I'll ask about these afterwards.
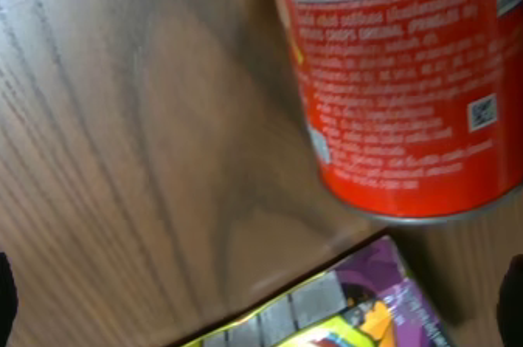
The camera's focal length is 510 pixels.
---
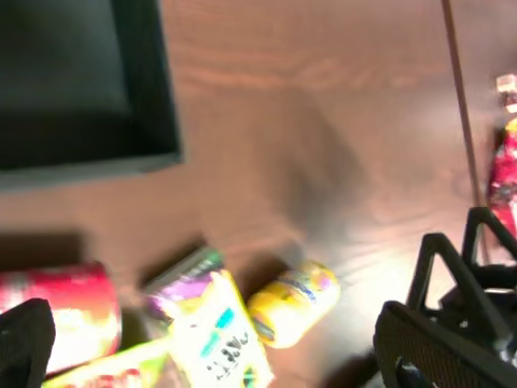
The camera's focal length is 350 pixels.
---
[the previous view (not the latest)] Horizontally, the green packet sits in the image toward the right.
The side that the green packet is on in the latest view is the left.
